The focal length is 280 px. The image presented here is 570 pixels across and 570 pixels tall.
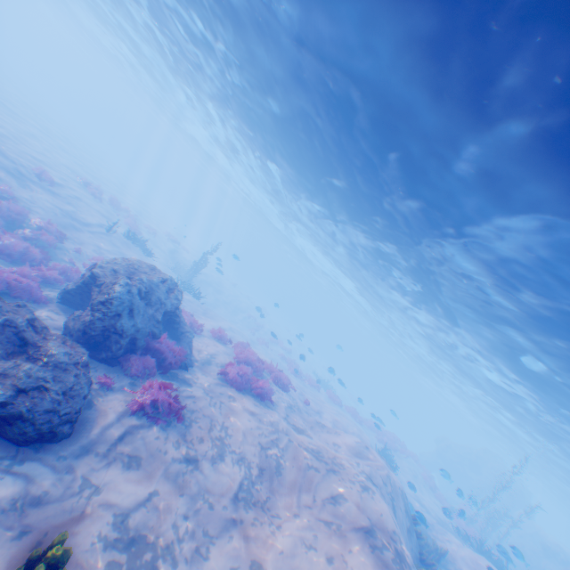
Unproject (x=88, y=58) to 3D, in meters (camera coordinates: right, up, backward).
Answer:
(-51.81, 59.80, -75.19)

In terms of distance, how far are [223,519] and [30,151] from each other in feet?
83.7

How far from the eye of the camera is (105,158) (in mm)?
49500

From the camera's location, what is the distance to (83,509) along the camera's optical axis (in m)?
4.85

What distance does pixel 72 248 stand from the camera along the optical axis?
15305 millimetres

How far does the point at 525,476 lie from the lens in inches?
2156

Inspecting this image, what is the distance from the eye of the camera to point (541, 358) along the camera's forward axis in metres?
15.5

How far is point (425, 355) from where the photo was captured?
3922 centimetres

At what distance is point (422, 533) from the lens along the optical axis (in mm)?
15031

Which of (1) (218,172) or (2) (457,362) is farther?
(1) (218,172)

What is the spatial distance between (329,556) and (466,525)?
86.7 ft

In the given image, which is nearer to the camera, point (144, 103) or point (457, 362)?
point (457, 362)

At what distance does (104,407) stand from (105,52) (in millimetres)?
63086

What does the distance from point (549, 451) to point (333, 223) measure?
31705 mm

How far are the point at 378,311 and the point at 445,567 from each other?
95.7 ft

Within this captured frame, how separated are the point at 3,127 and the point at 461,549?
124 feet

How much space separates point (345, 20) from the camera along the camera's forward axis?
872 centimetres

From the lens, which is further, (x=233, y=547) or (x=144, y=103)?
(x=144, y=103)

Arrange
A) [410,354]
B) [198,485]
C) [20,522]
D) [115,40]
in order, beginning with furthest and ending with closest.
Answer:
[410,354]
[115,40]
[198,485]
[20,522]

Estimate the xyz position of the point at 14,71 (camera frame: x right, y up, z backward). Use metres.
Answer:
(-43.69, 34.47, -46.06)

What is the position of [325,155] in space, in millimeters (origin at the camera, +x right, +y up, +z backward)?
(2335, 7467, -16422)

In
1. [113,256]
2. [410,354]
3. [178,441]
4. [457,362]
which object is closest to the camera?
[178,441]

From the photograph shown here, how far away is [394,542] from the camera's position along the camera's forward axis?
7.35m
